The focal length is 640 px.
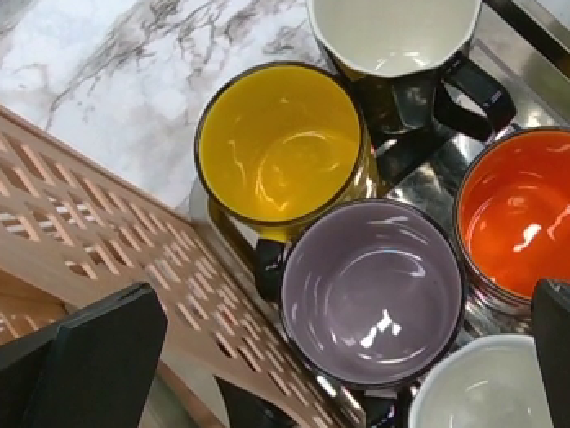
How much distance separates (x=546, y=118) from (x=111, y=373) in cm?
33.4

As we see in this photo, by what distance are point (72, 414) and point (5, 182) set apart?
10.3 centimetres

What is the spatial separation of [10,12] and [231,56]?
178mm

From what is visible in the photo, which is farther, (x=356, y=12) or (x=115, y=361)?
(x=356, y=12)

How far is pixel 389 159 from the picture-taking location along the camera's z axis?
39.8 centimetres

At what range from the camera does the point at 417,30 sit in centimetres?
31.1

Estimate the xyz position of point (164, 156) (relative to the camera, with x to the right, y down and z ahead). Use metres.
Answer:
(-0.078, -0.038, 0.439)

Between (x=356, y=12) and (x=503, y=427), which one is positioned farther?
(x=356, y=12)

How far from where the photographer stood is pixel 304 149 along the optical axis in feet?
1.325

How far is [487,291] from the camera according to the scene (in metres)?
0.296

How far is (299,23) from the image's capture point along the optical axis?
0.439 meters

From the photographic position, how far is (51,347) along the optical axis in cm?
10.7

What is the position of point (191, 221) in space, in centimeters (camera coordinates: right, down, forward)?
(-5.7, 0.5, 41.3)

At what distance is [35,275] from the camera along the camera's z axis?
0.165m

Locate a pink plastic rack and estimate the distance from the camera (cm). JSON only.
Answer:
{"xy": [12, 240], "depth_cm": 16.9}

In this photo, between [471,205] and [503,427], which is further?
[471,205]

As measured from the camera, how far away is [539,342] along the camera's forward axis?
5.43 inches
